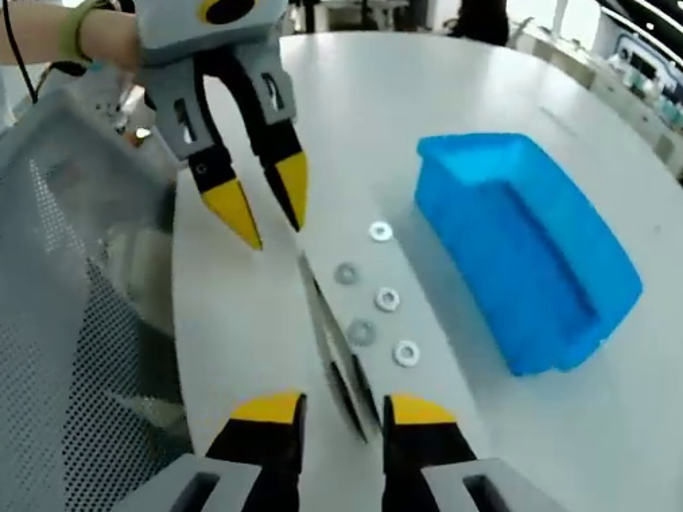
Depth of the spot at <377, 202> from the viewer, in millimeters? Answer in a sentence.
The spot at <377, 202> appears at a camera distance of 219 mm.
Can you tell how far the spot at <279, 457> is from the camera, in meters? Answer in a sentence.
The camera sees the spot at <279, 457> at a depth of 0.060 m.
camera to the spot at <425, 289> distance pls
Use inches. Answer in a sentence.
From the lens, the spot at <425, 289> is about 7.0 in away.
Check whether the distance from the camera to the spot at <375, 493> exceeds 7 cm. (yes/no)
Yes
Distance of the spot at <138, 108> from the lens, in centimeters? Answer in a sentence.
In camera coordinates, the spot at <138, 108> has a depth of 69.8 cm.
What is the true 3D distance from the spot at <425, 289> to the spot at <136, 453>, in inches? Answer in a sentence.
From the spot at <425, 289> to the spot at <136, 453> it is 8.3 in.
